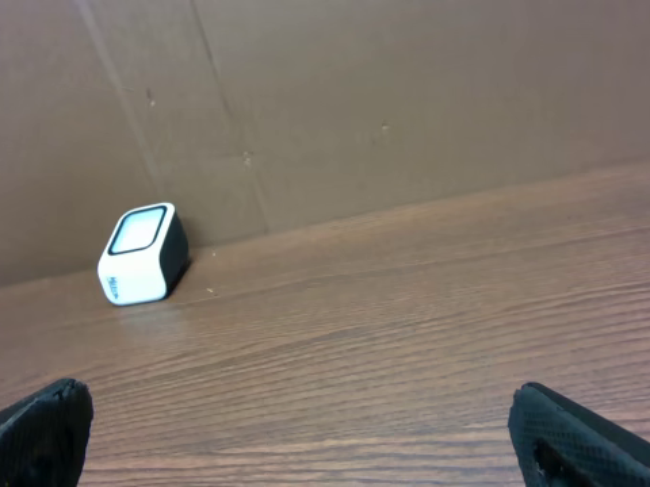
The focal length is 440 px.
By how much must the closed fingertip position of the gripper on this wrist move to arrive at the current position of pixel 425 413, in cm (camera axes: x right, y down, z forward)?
(7.4, 8.3, 21.1)

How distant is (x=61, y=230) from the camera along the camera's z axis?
692 millimetres

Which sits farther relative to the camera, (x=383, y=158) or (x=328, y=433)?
(x=383, y=158)

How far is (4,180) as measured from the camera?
2.164 feet

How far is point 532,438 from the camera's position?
88 mm

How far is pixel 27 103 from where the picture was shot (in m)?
0.598

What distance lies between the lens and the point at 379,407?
0.319m

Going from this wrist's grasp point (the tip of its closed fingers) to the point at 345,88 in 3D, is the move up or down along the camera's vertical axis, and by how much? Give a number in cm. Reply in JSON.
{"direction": "up", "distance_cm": 23.1}

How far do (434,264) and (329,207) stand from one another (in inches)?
8.18

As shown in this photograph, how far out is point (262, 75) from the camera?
0.555 m

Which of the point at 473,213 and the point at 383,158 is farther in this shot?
the point at 383,158

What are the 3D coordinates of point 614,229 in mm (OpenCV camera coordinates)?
(288, -14, 450)

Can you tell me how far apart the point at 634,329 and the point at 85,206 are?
69.8cm

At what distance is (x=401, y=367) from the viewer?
1.145 feet

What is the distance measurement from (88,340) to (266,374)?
0.845 ft

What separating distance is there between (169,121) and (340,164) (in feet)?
0.792

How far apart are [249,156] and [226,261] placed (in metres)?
0.150

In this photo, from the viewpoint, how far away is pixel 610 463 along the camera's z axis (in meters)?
0.067

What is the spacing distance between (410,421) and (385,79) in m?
0.409

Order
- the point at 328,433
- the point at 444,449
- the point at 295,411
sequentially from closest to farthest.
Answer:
1. the point at 444,449
2. the point at 328,433
3. the point at 295,411

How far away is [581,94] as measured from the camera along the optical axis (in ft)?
1.776

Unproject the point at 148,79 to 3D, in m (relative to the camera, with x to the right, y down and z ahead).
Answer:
(-0.234, -0.218, 0.567)

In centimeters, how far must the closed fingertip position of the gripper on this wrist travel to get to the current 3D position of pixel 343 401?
25.3

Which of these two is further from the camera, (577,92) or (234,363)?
(577,92)

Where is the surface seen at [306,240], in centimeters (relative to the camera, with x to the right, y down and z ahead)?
(-2.5, -0.5, 60.3)

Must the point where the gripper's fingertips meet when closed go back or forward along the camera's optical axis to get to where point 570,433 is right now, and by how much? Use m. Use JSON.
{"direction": "back", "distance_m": 0.018}

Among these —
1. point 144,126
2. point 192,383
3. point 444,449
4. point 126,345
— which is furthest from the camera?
point 144,126
